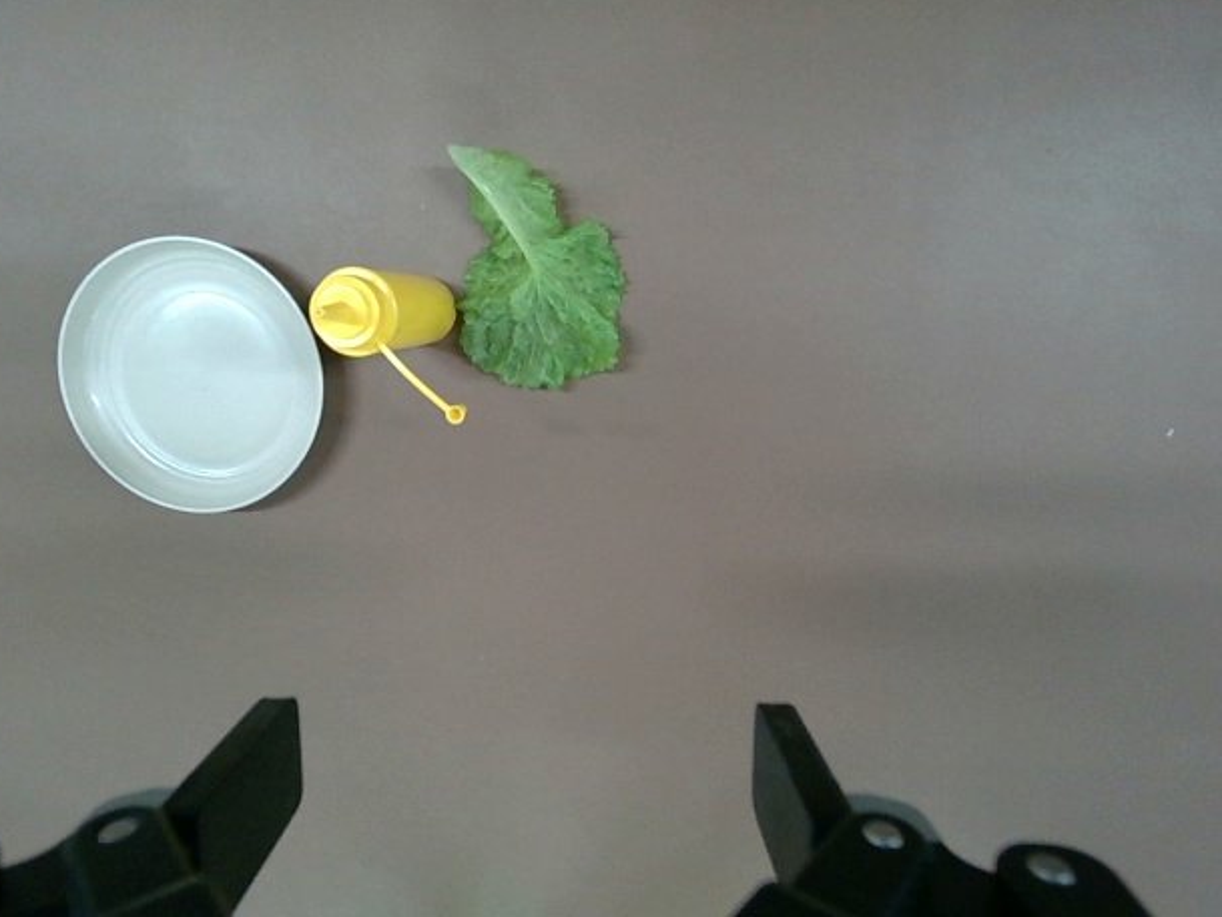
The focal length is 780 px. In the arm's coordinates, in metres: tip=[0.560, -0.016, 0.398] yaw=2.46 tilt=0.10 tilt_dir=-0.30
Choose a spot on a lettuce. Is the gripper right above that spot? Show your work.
Lettuce: pixel (534, 287)
Spot straight below the gripper: (617, 435)
Error right in the image ≈ -0.054 m
Error up in the image ≈ 0.104 m
Image right, in the arm's axes = (cos(yaw), sin(yaw)) = (cos(2.46), sin(2.46)) = (-0.777, 0.630)
Image up, in the arm's axes = (-sin(yaw), cos(yaw)) = (-0.630, -0.777)
Move = error right · image right + error up · image up = -0.054 · (-0.777, 0.630) + 0.104 · (-0.630, -0.777) = (-0.024, -0.115) m
New position = tip + move = (0.560, -0.016) + (-0.024, -0.115) = (0.536, -0.131) m
Distance to move = √((-0.024)² + (-0.115)²) = 0.117 m
Lined up (within 0.02 m)? 0.117 ≥ 0.02, so no
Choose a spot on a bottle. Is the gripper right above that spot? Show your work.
Bottle: pixel (382, 312)
Spot straight below the gripper: (617, 435)
Error right in the image ≈ -0.118 m
Error up in the image ≈ 0.090 m
Image right, in the arm's axes = (cos(yaw), sin(yaw)) = (cos(2.46), sin(2.46)) = (-0.777, 0.630)
Image up, in the arm's axes = (-sin(yaw), cos(yaw)) = (-0.630, -0.777)
Move = error right · image right + error up · image up = -0.118 · (-0.777, 0.630) + 0.090 · (-0.630, -0.777) = (0.035, -0.144) m
New position = tip + move = (0.560, -0.016) + (0.035, -0.144) = (0.595, -0.160) m
Distance to move = √(0.035² + (-0.144)²) = 0.148 m
Lined up (within 0.02 m)? 0.148 ≥ 0.02, so no
